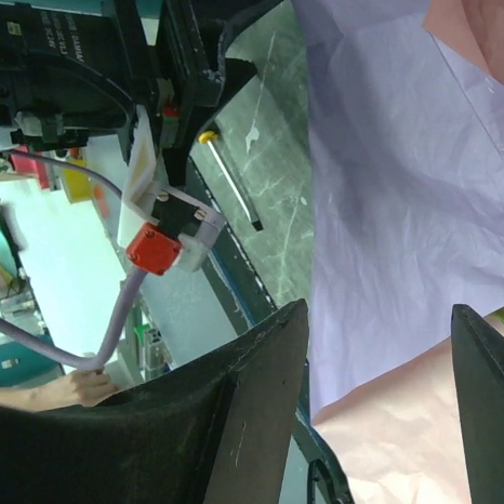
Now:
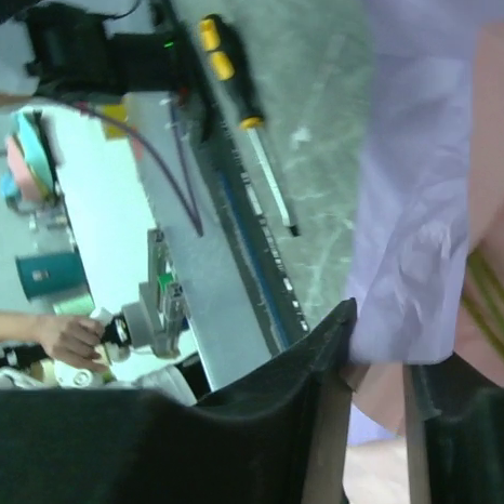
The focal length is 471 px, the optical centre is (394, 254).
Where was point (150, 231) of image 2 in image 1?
[122, 282]
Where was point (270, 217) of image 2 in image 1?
[235, 223]
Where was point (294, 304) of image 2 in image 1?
[267, 299]
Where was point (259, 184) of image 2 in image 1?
[222, 195]
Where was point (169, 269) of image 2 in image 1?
[145, 320]
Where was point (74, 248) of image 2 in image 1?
[43, 330]
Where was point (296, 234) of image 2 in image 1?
[260, 228]
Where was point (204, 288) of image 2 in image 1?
[182, 321]
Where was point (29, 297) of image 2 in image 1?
[0, 388]
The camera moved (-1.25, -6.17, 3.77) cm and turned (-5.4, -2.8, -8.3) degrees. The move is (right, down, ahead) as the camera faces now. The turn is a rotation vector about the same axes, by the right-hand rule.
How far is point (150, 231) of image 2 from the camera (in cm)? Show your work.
Match in image 1: (122, 282)
Lens distortion: small
Without the rotation = (122, 282) rotated by (5.4, 2.8, 8.3) degrees = (153, 201)
Shift in y = 201 - 231 = -30 px
Pixels from centre = 201 - 254 = -53 px
Depth = (focal length · move down - pixels from centre · move ahead) / shift = (471 · (-6.17) - (-53) · 3.77) / (-30) = (-2906.07 - (-199.81)) / (-30) = -2706.26 / (-30) = 90.2 cm
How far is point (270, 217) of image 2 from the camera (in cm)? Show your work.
Match in image 1: (235, 223)
Lens distortion: small
Without the rotation = (235, 223) rotated by (5.4, 2.8, 8.3) degrees = (268, 158)
Shift in y = 158 - 217 = -59 px
Pixels from centre = 158 - 254 = -96 px
Depth = (focal length · move down - pixels from centre · move ahead) / shift = (471 · (-6.17) - (-96) · 3.77) / (-59) = (-2906.07 - (-361.92)) / (-59) = -2544.15 / (-59) = 43.1 cm
